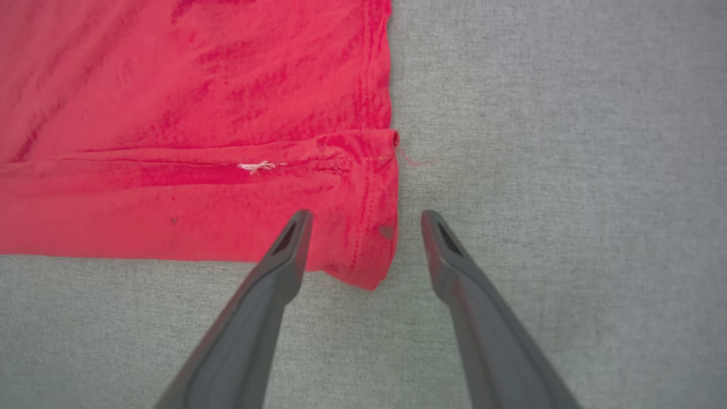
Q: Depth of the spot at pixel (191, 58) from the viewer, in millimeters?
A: ~163 mm.
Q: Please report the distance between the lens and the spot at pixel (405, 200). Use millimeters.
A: ~151 mm.
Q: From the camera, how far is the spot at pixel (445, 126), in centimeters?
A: ~15.4 cm.
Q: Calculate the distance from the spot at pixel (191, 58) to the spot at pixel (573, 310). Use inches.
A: ~10.2 in.
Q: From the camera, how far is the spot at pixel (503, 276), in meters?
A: ~0.146 m.
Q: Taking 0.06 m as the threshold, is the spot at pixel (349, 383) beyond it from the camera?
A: Yep.
